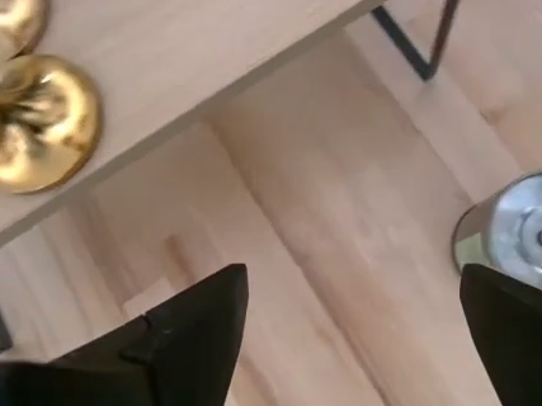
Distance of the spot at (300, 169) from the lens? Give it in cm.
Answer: Around 33.2 centimeters
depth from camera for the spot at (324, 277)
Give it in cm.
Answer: Around 31.1 centimeters
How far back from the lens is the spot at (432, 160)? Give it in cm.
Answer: Around 31.1 centimeters
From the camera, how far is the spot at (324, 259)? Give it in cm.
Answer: Around 31.4 centimeters
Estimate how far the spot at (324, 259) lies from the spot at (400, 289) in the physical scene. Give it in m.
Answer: Around 0.062 meters
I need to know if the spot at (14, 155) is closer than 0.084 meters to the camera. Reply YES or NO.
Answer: NO
